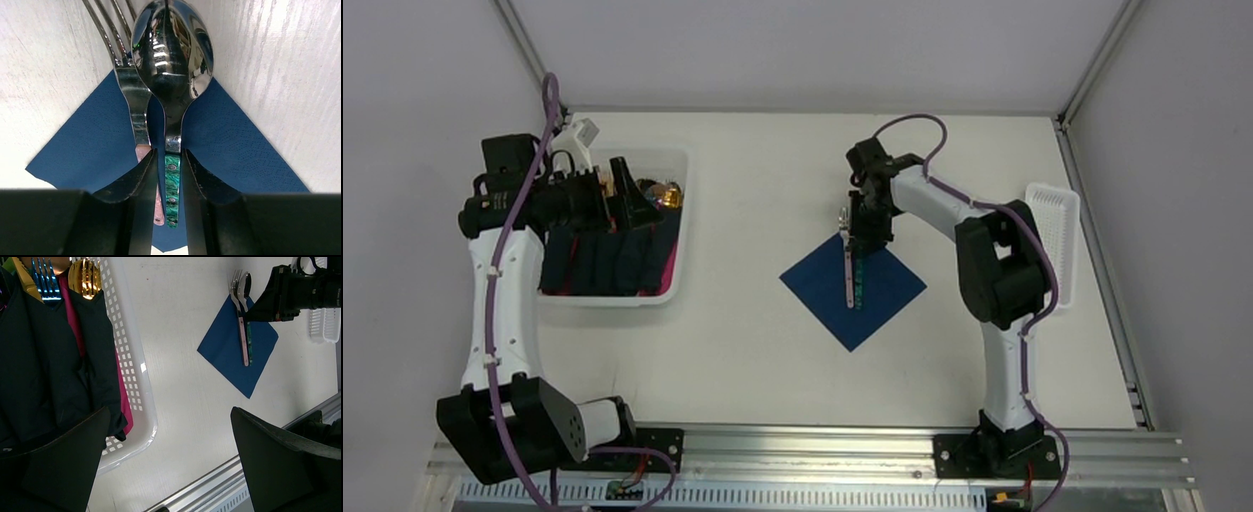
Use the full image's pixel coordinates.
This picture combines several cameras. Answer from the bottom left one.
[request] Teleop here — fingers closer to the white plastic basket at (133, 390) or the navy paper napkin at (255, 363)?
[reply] the white plastic basket
